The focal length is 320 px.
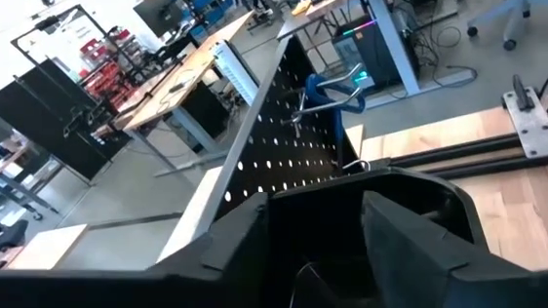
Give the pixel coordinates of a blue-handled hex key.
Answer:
(332, 95)

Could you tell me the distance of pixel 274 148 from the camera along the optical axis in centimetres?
23.3

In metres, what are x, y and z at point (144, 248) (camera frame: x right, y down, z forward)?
(-1.045, 0.764, 2.614)

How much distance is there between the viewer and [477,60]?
79.26 inches

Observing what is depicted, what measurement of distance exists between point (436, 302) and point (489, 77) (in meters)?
2.27

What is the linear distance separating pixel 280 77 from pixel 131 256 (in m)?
2.79

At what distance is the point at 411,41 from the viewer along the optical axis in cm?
218.8

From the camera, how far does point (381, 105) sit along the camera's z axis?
2.29m

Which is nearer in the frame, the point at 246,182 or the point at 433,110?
the point at 246,182

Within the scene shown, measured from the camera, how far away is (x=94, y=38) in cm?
373.7

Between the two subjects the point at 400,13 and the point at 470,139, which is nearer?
the point at 470,139

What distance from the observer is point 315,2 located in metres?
2.01

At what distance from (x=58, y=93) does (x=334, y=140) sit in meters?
4.01

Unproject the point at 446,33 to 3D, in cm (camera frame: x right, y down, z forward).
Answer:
(138.8, -97.2, 245.2)

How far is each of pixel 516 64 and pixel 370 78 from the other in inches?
36.98

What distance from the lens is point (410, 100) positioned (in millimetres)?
2144

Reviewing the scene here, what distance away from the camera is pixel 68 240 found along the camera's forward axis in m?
1.63

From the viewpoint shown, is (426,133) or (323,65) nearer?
(426,133)
